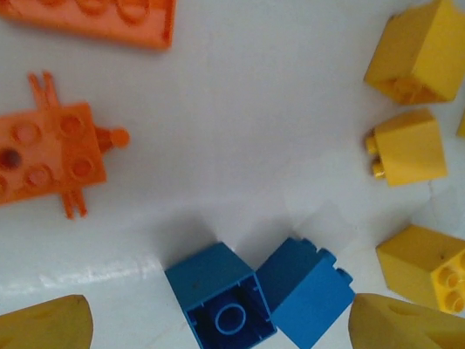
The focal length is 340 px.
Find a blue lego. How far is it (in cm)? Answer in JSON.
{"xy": [216, 289], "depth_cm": 13.2}
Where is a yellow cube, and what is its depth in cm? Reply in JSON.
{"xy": [427, 44], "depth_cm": 15.8}
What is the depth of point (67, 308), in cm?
8.2
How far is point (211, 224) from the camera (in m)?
0.171
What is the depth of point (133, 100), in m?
0.150
